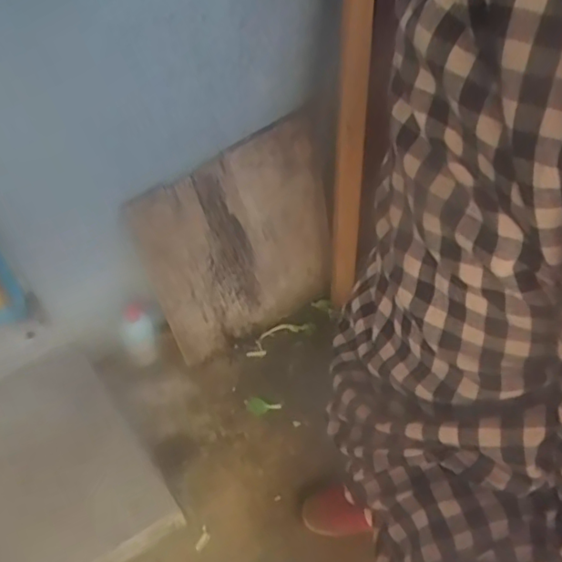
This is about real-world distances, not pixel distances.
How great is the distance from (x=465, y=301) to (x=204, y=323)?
1.032 m

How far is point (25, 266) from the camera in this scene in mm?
941

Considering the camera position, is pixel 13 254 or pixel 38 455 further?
pixel 38 455

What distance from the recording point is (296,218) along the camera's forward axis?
4.081 ft

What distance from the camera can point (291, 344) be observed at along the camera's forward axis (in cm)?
136.6

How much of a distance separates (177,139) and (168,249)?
20.9cm

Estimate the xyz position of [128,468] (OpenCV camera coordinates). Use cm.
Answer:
(-29.6, 36.5, 112.7)

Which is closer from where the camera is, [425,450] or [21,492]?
[425,450]

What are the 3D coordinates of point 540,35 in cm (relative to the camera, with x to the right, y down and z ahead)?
(6.7, -6.3, 15.8)

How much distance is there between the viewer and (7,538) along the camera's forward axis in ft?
3.243

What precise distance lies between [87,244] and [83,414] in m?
0.354

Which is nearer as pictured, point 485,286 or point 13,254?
point 485,286

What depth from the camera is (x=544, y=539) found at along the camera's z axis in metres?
0.230

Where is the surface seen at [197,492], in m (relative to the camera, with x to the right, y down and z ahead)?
(-0.166, 0.418, 1.149)

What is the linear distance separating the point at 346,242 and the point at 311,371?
290 mm

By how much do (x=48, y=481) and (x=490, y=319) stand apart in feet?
3.422

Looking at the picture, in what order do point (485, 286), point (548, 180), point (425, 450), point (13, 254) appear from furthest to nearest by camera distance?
point (13, 254)
point (425, 450)
point (485, 286)
point (548, 180)

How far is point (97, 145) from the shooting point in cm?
83.8

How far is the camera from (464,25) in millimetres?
179

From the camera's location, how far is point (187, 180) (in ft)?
3.344

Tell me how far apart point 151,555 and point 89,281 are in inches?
20.16

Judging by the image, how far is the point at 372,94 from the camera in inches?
40.40

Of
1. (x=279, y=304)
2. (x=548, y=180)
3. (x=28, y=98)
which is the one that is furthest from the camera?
(x=279, y=304)
